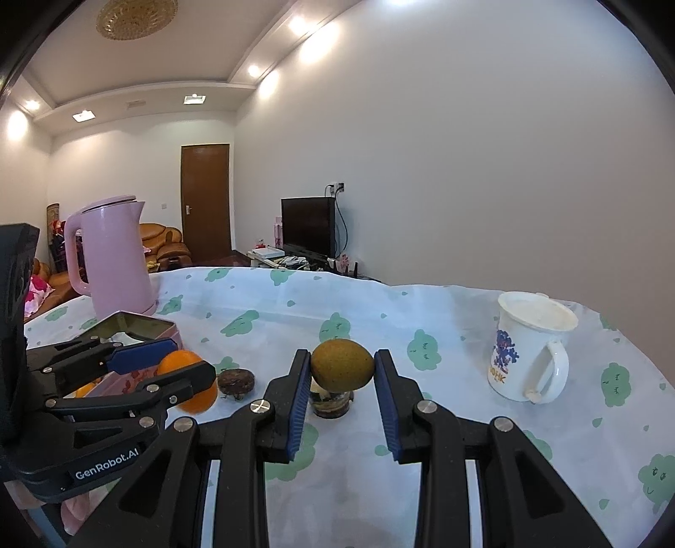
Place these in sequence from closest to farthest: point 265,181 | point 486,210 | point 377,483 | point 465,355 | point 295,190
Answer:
point 377,483 → point 465,355 → point 486,210 → point 295,190 → point 265,181

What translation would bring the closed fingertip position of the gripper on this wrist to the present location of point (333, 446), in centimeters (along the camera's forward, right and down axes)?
(5.4, -0.7, 9.0)

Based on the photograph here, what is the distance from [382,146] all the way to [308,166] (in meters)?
0.886

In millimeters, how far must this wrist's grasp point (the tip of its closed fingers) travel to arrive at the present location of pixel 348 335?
223

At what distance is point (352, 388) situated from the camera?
111mm

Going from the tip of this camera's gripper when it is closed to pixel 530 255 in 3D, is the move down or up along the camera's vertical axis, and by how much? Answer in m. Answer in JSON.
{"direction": "up", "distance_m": 0.190}

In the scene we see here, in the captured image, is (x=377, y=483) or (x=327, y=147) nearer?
(x=377, y=483)

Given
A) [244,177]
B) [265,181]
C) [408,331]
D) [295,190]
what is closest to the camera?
[408,331]

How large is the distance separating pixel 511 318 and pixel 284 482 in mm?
240

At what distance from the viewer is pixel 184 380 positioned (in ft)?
0.391

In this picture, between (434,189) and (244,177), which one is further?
(244,177)

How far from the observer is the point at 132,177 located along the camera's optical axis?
2.831 metres

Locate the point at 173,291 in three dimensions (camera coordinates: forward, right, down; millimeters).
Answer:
(440, -335, 1)

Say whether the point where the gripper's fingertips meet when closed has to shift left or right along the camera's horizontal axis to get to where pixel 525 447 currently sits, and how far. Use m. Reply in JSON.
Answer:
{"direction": "right", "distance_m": 0.052}

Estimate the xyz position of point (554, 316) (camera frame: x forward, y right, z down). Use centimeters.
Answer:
(20.0, 22.1, 2.7)

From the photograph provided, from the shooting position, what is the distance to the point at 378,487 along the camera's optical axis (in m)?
0.144

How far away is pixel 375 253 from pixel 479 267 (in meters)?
0.714

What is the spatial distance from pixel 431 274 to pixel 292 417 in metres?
1.388

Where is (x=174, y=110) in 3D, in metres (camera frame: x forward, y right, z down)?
(2.873, -2.784, -3.023)

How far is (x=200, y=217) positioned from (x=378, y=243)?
137.51 inches

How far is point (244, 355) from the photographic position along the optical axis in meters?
0.304

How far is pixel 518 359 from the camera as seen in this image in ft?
0.669

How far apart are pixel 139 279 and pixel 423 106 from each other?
59.27 inches

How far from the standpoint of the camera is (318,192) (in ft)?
6.694

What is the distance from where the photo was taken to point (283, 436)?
68 mm

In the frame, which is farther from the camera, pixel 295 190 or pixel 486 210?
pixel 295 190

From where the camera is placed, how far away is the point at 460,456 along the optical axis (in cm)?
5.3
